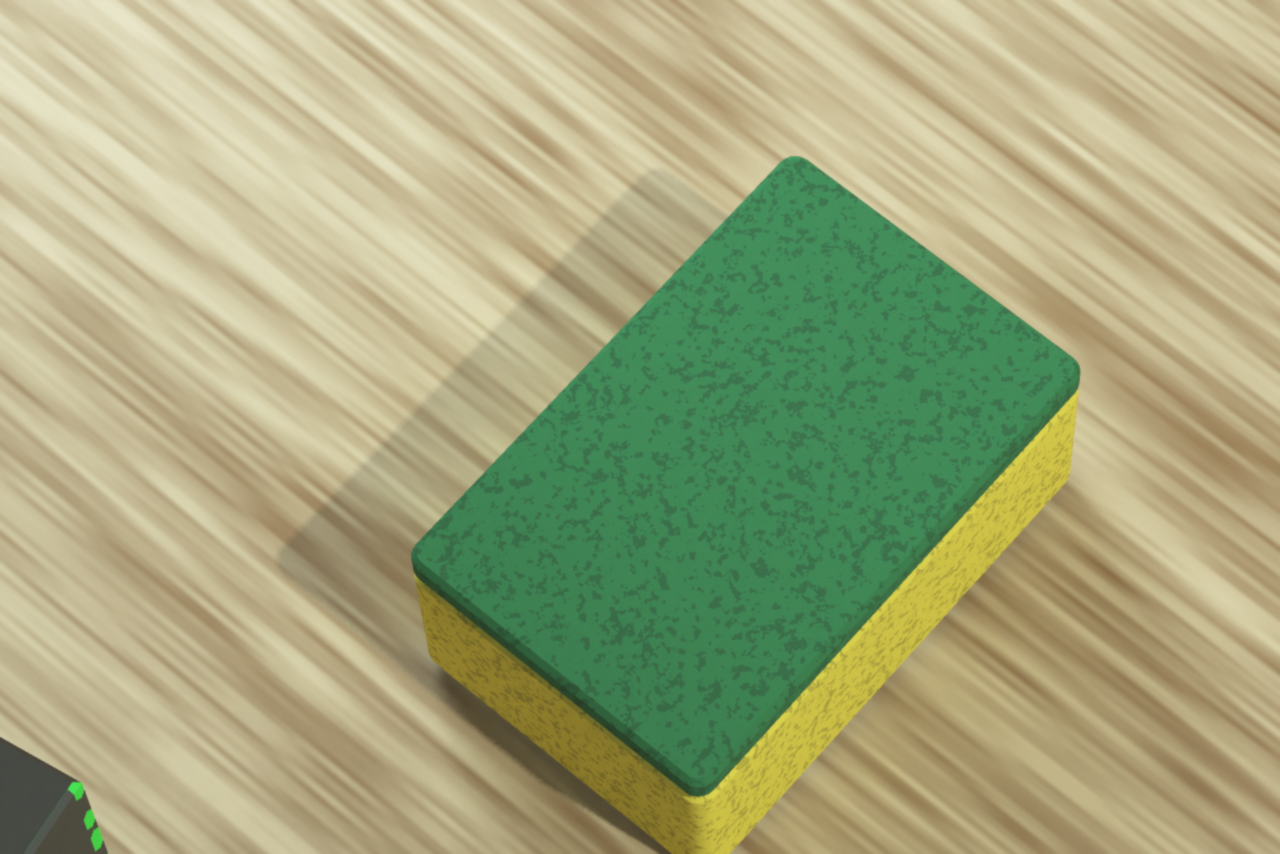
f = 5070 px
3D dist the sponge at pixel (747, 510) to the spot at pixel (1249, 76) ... 13.5 cm
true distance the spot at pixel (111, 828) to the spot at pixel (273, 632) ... 4.1 cm
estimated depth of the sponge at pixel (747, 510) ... 77.9 cm
